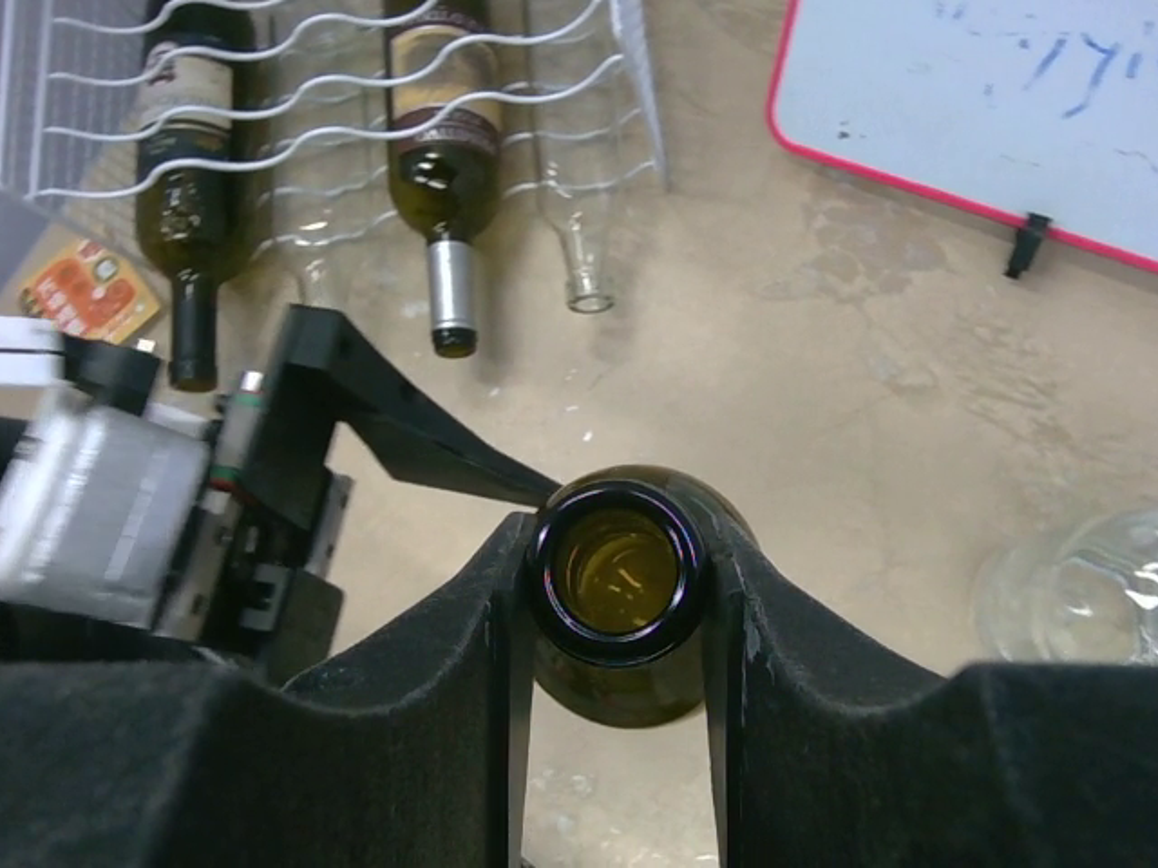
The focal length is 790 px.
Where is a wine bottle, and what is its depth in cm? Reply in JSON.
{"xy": [617, 559], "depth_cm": 12.0}
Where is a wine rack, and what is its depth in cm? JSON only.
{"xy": [69, 131], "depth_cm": 48.1}
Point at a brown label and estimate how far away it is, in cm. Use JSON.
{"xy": [431, 37], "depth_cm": 49.4}
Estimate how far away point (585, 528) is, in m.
0.120
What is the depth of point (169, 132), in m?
0.514
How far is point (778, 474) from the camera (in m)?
0.475
